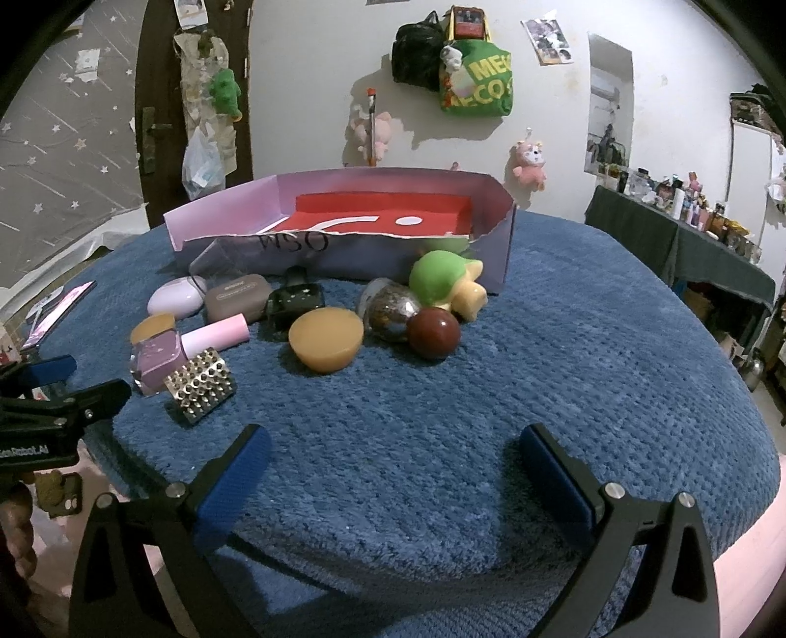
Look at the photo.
- in camera coordinates (x right, y down, z forward), what is the position of the dark red ball? use mm.
= [19, -5, 144]
- Using the camera axes x right, y down, z forward, what are the x, y, z coordinates of the studded gold cylinder in mm?
= [-86, 20, 115]
